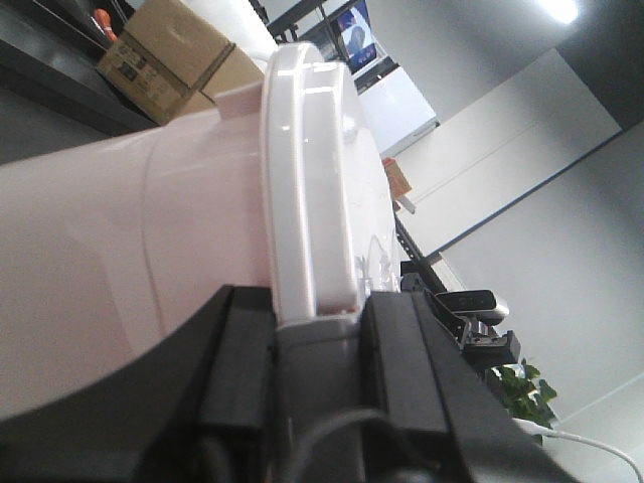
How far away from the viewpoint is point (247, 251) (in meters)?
0.13

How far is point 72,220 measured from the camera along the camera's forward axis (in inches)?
5.60

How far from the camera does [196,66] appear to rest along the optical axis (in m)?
1.06

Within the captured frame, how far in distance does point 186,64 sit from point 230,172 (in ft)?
3.32

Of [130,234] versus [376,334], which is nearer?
[376,334]

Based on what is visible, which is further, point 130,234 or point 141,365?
point 130,234

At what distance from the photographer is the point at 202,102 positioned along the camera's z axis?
3.605ft

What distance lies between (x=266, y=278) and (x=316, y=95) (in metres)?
0.05

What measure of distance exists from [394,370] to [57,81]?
0.87 metres

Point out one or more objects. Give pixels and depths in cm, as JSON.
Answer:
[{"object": "cardboard box", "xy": [165, 59], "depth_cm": 106.9}, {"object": "white bin", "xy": [152, 232], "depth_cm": 13.5}]

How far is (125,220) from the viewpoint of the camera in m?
0.14

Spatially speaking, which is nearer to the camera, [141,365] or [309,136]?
[141,365]

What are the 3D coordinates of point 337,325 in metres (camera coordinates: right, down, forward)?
(0.005, 0.021, 0.097)

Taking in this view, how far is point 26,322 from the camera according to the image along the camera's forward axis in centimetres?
14.1

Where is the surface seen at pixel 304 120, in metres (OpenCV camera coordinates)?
(-0.001, -0.023, 0.114)

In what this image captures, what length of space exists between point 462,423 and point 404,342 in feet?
0.06

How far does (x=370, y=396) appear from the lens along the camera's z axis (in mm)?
84

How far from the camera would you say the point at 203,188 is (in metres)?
0.14
